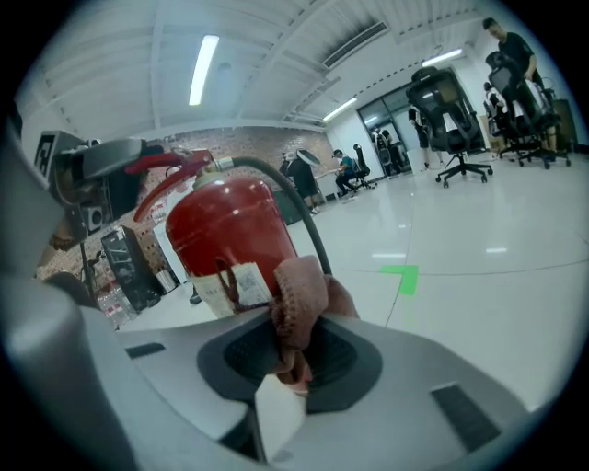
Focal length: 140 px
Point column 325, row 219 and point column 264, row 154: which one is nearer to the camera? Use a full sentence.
Comparing point column 325, row 219 and point column 264, row 154, the smaller distance from the camera belongs to point column 325, row 219.
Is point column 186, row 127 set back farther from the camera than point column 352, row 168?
No
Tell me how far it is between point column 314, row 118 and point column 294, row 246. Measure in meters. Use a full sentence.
The distance of point column 314, row 118 from point column 294, row 246 is about 4.42 metres.
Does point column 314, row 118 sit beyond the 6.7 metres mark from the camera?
No
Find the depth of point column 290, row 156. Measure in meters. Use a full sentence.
The distance from the camera to point column 290, row 156 is 2.19 metres.
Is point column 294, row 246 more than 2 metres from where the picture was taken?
No
